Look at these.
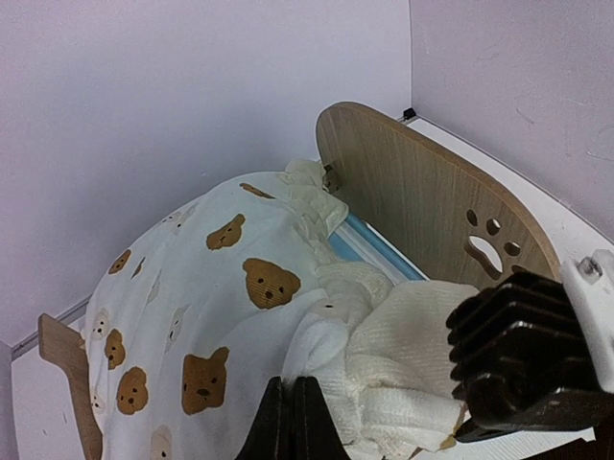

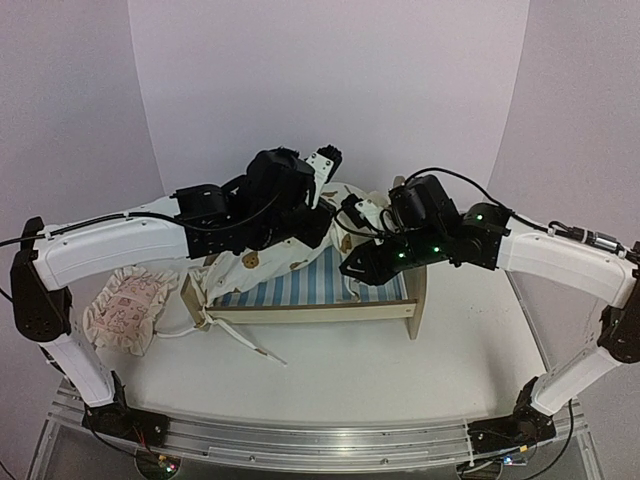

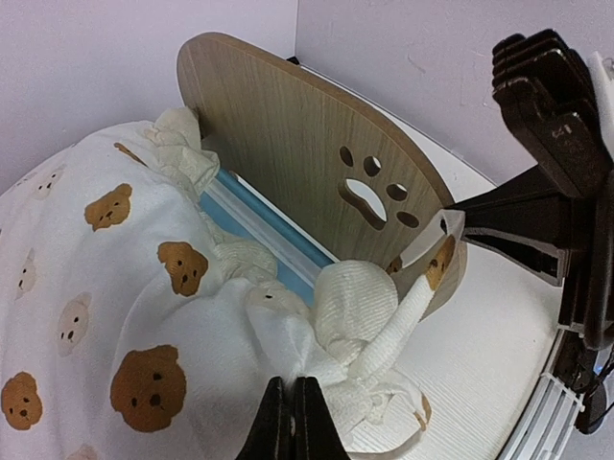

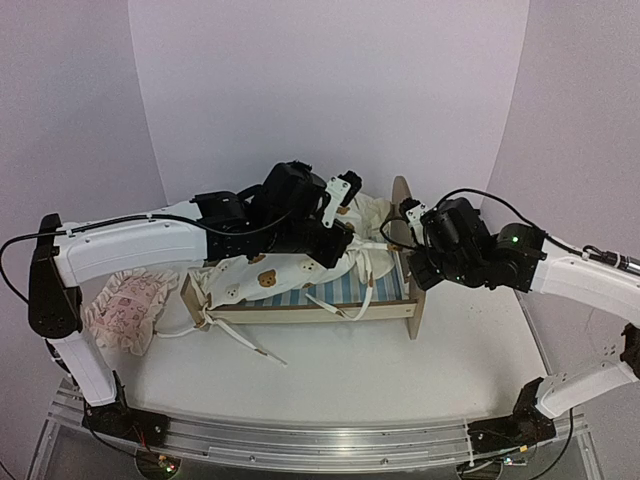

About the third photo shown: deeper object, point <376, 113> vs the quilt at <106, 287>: point <376, 113>
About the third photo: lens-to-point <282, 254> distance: 32.2 cm
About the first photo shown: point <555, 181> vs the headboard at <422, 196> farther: point <555, 181>
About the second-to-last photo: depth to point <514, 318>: 38.3 cm
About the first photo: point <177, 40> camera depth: 41.4 cm
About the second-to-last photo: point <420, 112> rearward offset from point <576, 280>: 46.0 cm
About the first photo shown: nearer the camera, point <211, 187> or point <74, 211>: point <74, 211>
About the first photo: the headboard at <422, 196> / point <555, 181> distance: 43.7 cm
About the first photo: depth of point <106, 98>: 40.5 cm
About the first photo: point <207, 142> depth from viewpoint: 54.6 cm
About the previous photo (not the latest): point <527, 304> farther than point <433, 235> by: 22.2 cm
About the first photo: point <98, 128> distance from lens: 42.4 cm
